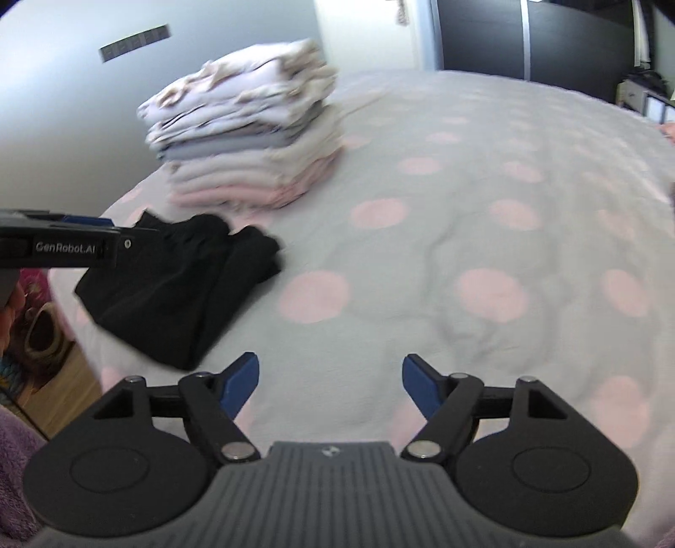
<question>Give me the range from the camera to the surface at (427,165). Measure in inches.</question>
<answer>18.8 in</answer>
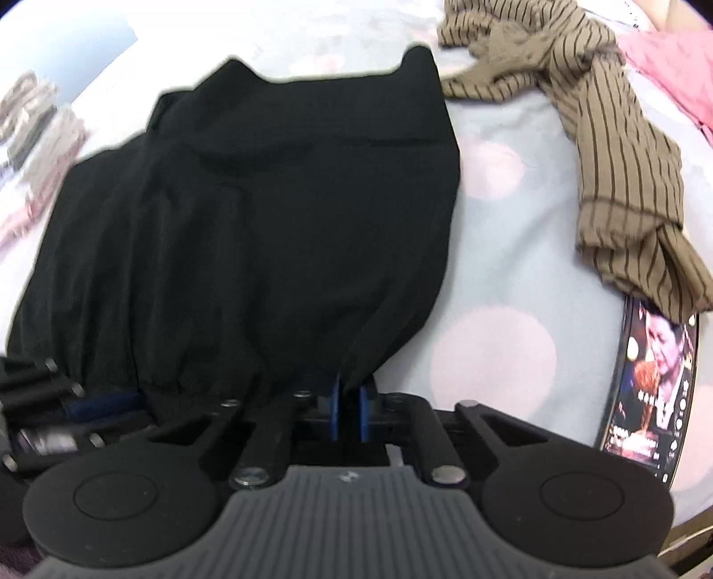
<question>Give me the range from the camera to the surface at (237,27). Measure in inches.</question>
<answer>21.2 in</answer>
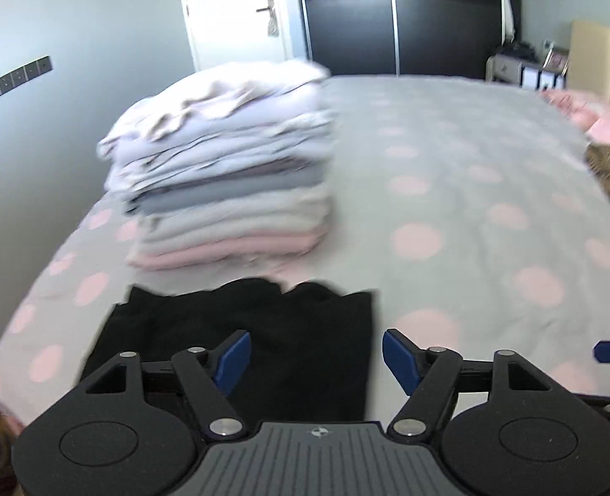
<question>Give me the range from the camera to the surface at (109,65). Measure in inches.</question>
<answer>52.5 in</answer>
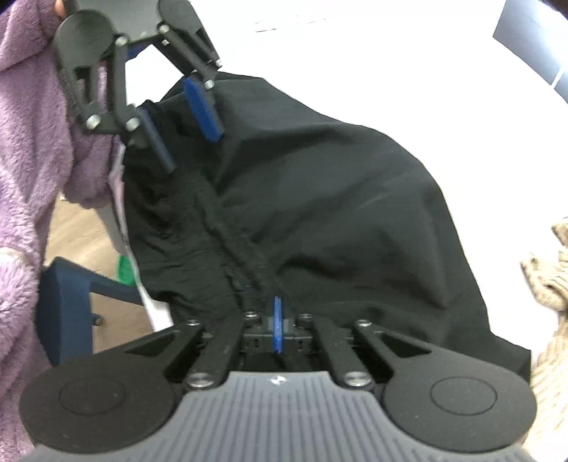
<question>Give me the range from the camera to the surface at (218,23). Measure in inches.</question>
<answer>19.5 in</answer>
